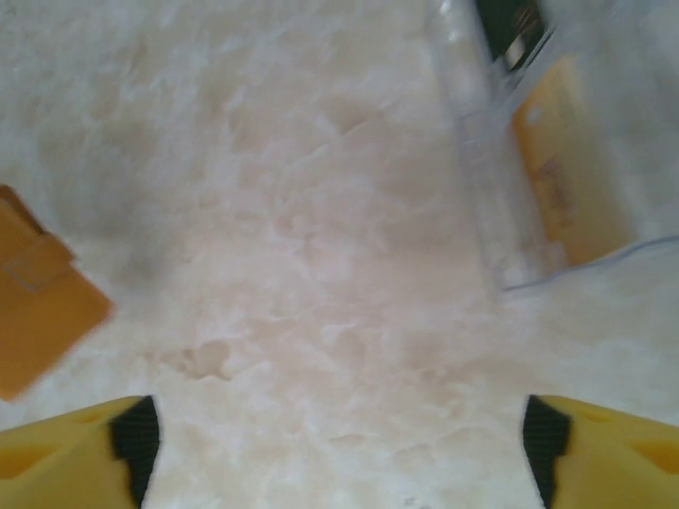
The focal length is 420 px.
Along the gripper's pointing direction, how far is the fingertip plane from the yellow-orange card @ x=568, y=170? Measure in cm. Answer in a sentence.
In the gripper's forward direction, the gap from the tips to the yellow-orange card @ x=568, y=170 measures 10.6 centimetres.
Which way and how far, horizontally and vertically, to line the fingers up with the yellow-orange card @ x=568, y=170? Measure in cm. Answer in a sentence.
Aligning the claw with the yellow-orange card @ x=568, y=170 in the end effector's frame takes 9.7 centimetres right and 3.0 centimetres up.
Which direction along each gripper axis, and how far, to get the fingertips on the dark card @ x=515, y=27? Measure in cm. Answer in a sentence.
The gripper-frame move from the fingertips to the dark card @ x=515, y=27 is 8.6 centimetres right, 8.7 centimetres up and 16.3 centimetres forward.
